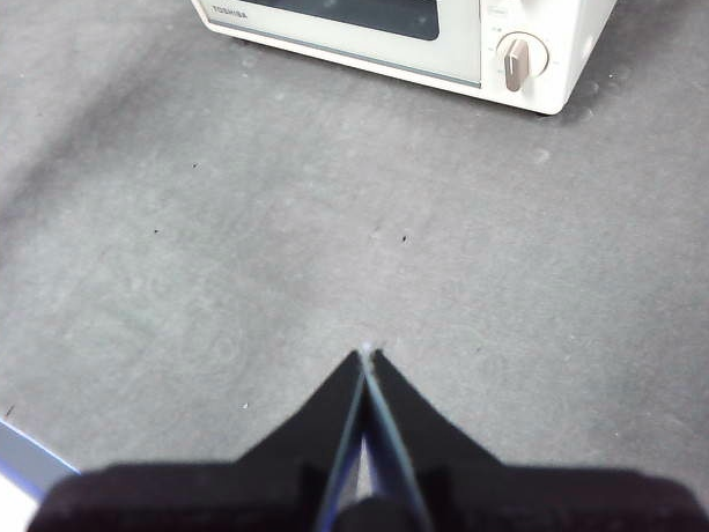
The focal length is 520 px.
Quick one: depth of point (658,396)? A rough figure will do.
Around 0.32 metres
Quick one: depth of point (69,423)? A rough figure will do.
Around 0.40 metres
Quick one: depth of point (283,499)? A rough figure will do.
Around 0.05 metres
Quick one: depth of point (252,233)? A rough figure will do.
Around 0.44 metres
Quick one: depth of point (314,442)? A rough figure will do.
Around 0.08 metres
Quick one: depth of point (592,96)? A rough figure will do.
Around 0.43 metres
